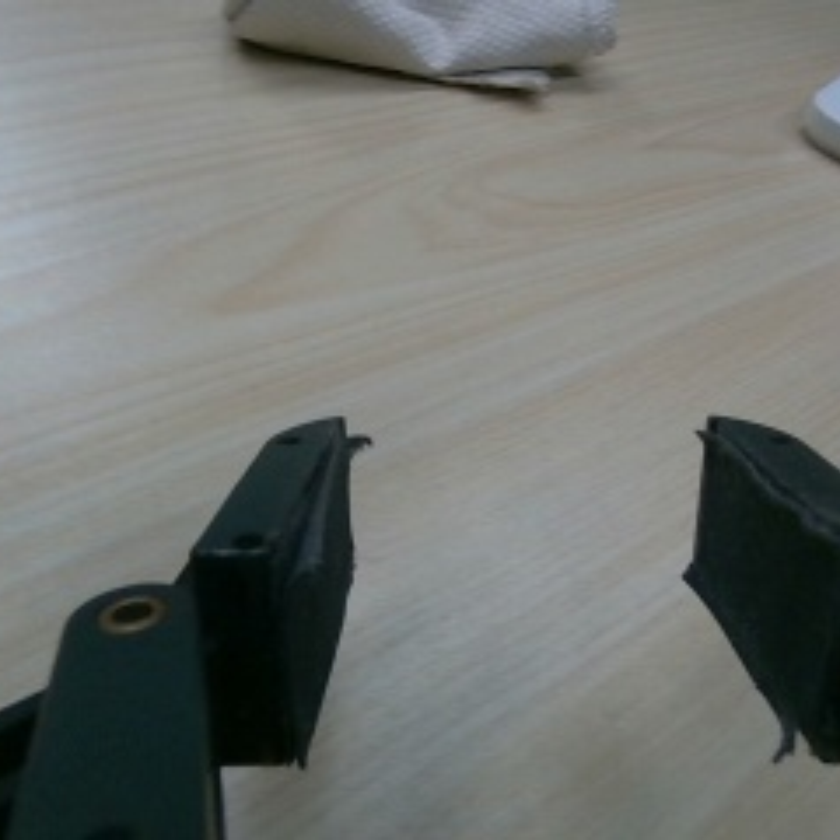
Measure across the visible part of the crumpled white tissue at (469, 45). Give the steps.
Actual size ≈ 12.2 cm
Opposite edges: (253, 45), (614, 45)
Apparent size = 614 - 253 = 361 px
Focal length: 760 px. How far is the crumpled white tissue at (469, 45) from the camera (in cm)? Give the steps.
Distance = focal length * actual size / apparent size = 760 * 12.2 / 361 = 25.7 cm
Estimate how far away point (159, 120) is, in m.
0.21
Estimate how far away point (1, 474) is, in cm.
13.1
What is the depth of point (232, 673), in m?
0.07
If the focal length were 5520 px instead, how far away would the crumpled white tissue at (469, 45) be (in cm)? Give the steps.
Distance = focal length * actual size / apparent size = 5520 * 12.2 / 361 = 186.5 cm
